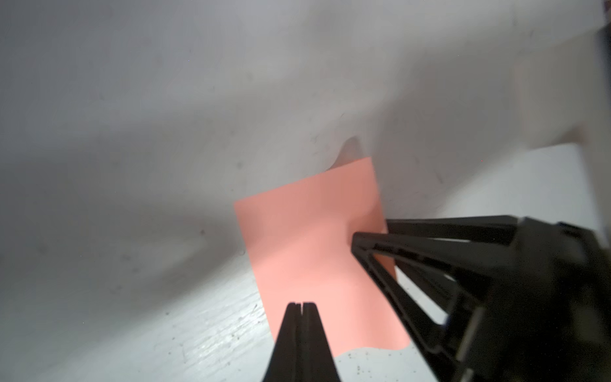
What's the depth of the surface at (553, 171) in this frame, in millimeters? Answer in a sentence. Looking through the camera, the surface at (553, 171) is about 254mm away.
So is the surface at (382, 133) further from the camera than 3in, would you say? Yes.
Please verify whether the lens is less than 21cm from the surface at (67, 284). Yes.
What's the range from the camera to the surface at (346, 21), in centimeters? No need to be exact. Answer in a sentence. Seen from the camera, the surface at (346, 21) lies at a depth of 15cm.
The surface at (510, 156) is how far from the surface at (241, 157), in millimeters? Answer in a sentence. A straight line from the surface at (241, 157) to the surface at (510, 156) would be 263mm long.
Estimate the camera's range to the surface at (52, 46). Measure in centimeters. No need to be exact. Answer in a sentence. The depth of the surface at (52, 46) is 10cm.
